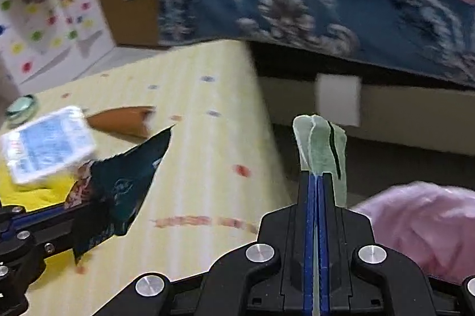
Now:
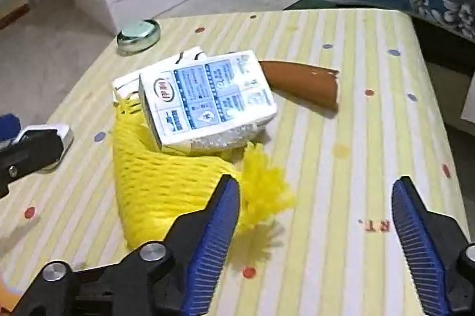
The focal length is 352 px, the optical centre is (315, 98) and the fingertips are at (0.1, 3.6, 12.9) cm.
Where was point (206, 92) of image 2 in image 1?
[45, 142]
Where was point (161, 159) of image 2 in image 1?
[16, 195]
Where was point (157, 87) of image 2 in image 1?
[11, 145]
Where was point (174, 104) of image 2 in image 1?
[23, 155]
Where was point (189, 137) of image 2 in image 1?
[34, 177]
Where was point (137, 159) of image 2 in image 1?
[3, 198]
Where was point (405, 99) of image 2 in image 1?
[205, 117]
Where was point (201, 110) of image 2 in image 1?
[42, 156]
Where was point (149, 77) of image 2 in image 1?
[5, 139]
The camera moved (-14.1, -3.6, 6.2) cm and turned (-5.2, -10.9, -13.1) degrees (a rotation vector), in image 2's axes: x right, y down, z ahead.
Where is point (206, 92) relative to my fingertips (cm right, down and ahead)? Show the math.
Same point in image 1: (45, 142)
Lens distortion: too large to triangulate
Depth by eye ≈ 27.9 cm
Right of the camera ≈ -8.9 cm
Down from the camera ≈ -0.5 cm
Offset = (right, down, depth) - fingertips = (-8.9, -0.5, 27.9) - (0.1, 3.6, 12.9) = (-9.0, -4.1, 15.0) cm
Between the fingers? no
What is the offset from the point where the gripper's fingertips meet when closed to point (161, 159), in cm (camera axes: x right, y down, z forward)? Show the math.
Same point in image 1: (16, 195)
Lens distortion: too large to triangulate
Depth by eye ≈ 23.7 cm
Right of the camera ≈ -11.3 cm
Down from the camera ≈ 4.5 cm
Offset = (right, down, depth) - fingertips = (-11.3, 4.5, 23.7) - (0.1, 3.6, 12.9) = (-11.4, 0.9, 10.8) cm
Between the fingers? no
